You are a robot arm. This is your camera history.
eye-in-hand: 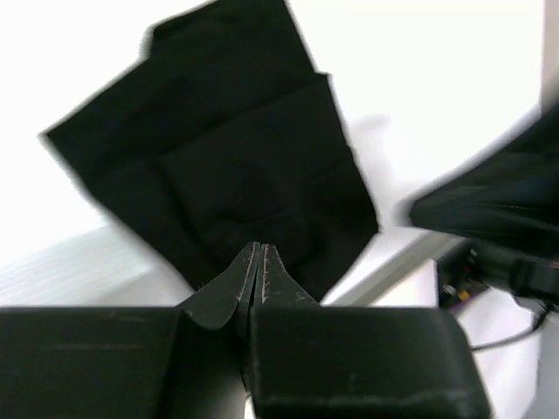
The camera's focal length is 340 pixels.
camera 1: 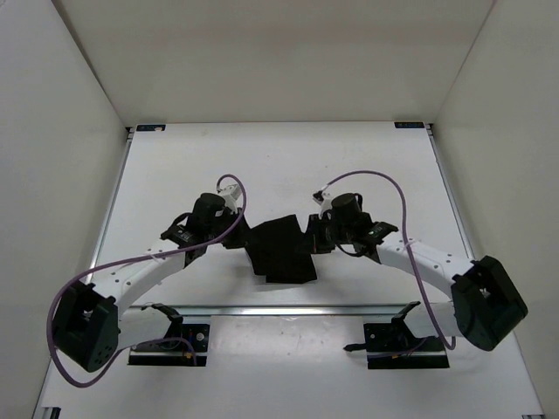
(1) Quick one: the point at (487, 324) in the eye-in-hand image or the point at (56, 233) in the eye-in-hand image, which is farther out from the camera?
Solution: The point at (487, 324) in the eye-in-hand image.
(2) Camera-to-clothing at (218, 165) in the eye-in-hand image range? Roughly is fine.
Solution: About 23 cm.
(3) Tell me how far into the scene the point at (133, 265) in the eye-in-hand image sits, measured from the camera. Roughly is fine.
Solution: About 22 cm.
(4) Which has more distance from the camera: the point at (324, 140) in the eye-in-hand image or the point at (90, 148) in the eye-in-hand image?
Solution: The point at (324, 140) in the eye-in-hand image.
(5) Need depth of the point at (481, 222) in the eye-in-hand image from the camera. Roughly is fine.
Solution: About 20 cm.
